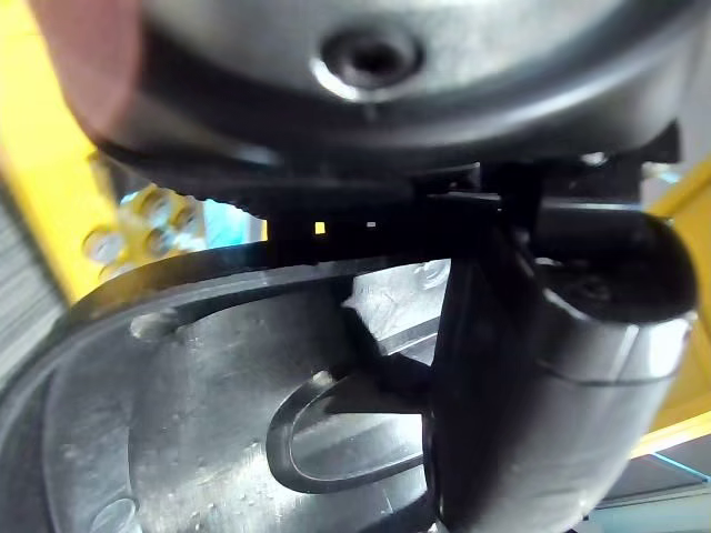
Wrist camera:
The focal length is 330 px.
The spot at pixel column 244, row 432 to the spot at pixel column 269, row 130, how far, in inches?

Approximately 3.6 inches

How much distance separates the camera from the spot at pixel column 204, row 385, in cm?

Approximately 9.0 centimeters

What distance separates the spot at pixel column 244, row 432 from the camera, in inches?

Approximately 4.0 inches

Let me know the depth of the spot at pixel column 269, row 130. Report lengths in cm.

Approximately 4.6 centimeters

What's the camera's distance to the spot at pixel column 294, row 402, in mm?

Approximately 104 millimeters

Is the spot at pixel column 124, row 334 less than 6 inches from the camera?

Yes

